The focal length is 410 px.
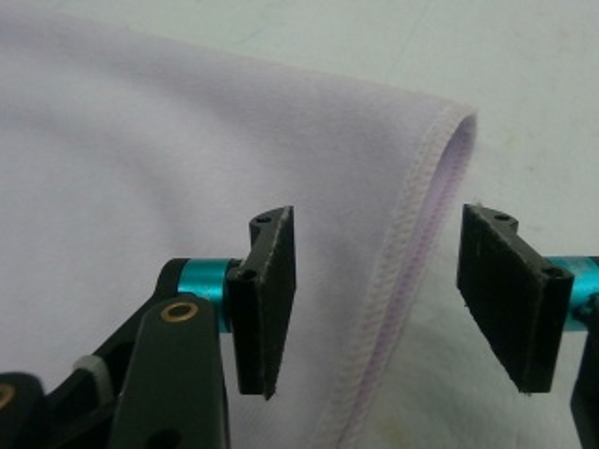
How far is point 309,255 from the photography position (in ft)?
0.383

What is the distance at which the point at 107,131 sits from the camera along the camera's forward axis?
0.181 metres

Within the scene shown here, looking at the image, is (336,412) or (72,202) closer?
(336,412)

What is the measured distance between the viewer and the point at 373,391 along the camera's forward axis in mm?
107

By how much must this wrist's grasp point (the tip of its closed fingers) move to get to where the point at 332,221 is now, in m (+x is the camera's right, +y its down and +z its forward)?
(-0.009, -0.007, 0.011)

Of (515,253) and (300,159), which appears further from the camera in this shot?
(300,159)

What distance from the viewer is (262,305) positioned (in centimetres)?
7.2

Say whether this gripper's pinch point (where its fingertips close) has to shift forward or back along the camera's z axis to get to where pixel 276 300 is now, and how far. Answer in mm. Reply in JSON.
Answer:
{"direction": "back", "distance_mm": 31}

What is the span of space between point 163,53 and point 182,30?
1.31 inches

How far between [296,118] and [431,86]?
5.8 centimetres

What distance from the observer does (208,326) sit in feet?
0.215

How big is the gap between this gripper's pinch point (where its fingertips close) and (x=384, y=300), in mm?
17

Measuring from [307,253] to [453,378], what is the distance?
52 mm

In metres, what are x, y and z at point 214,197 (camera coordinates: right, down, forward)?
(-0.031, -0.010, 0.152)

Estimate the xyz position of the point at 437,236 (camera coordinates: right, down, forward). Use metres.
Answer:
(0.041, 0.004, 0.119)

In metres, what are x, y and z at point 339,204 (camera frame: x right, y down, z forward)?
(0.013, -0.006, 0.124)

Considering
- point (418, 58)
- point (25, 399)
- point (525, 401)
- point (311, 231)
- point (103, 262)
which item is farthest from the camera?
point (418, 58)

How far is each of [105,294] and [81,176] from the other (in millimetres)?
57

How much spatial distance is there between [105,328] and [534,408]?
124mm

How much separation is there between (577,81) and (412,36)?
7.0 centimetres

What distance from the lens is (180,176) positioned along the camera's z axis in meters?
0.160

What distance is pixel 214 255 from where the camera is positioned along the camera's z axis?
124mm

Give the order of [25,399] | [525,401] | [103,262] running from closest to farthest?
[25,399], [525,401], [103,262]

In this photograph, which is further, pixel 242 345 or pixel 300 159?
pixel 300 159

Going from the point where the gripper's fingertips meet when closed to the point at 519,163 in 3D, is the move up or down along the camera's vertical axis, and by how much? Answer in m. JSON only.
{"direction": "up", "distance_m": 0.027}

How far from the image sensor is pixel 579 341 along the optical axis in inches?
3.45

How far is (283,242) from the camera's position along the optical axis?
91 mm
